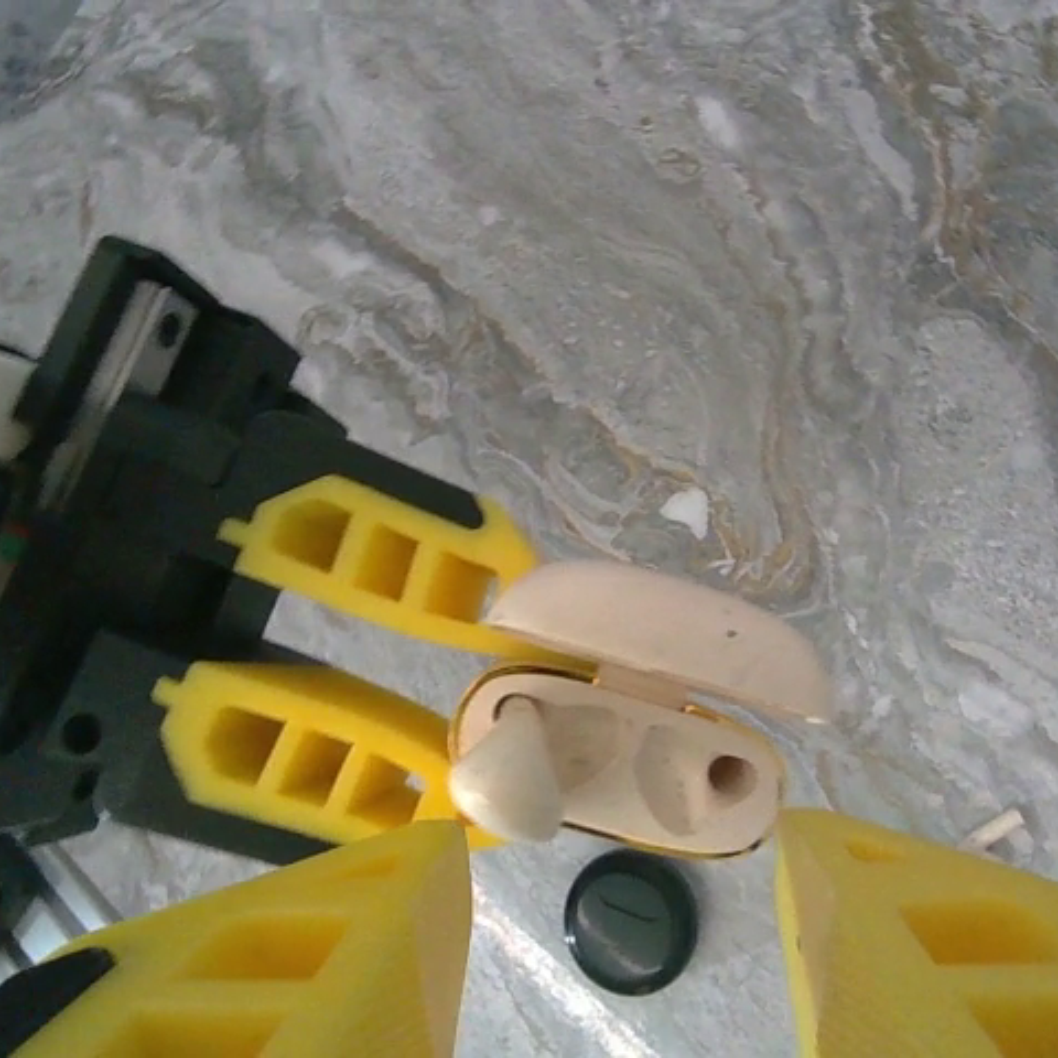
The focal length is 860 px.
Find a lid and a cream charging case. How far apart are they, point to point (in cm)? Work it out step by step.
Lid: at (662, 627), depth ≈ 11.9 cm
Cream charging case: at (657, 772), depth ≈ 13.5 cm
Difference in the image plane ≈ 2.5 cm
Depth difference = 13.5 - 11.9 = 1.6 cm
Distance = sqrt(difference in the image plane^2 + depth difference^2) = sqrt(2.5^2 + 1.6^2) = 3.0 cm
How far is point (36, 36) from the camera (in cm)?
57.7
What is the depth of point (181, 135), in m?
0.488
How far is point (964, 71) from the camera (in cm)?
35.5
